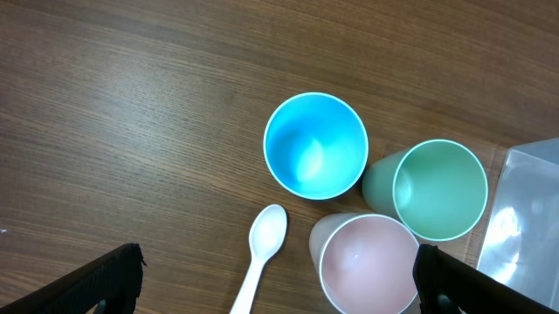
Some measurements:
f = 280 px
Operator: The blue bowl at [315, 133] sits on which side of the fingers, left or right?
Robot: Right
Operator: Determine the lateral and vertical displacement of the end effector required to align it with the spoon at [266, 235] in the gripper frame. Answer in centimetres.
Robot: Left: 1.2 cm; down: 11.1 cm
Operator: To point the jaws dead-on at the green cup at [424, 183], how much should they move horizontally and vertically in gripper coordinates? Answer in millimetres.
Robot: Right: 141 mm; down: 72 mm
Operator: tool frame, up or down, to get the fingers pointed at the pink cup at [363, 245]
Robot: Down
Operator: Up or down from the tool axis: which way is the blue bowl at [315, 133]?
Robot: Down
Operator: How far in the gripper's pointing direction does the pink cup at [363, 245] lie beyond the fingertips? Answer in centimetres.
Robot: 12.4 cm
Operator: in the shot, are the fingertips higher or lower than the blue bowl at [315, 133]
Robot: Lower
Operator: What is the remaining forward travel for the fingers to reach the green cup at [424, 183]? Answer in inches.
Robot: 6.6 in
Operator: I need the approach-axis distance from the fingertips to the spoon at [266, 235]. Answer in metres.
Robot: 0.137 m
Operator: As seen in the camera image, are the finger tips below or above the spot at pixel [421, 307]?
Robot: Above
